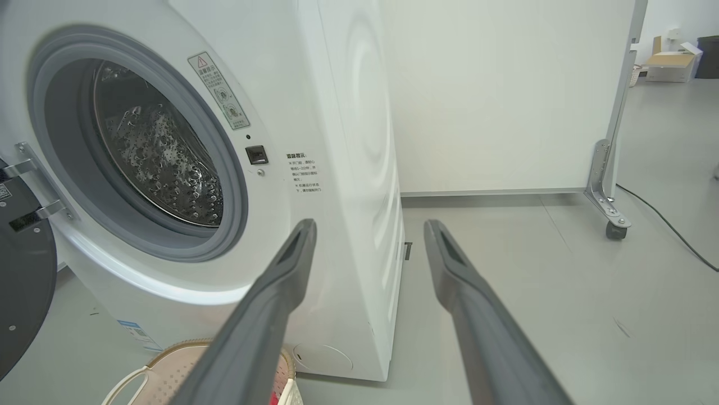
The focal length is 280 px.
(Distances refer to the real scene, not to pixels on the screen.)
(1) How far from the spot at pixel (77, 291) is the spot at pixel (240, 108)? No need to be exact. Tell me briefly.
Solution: It's about 45 inches.
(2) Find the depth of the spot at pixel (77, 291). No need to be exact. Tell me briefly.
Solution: The depth is 37 inches.
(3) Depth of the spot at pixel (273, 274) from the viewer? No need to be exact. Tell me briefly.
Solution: Close to 3 inches.
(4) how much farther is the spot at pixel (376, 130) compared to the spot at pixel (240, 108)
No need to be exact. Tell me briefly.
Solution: That's about 7 inches.
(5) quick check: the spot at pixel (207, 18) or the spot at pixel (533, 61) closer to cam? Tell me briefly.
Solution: The spot at pixel (207, 18) is in front.
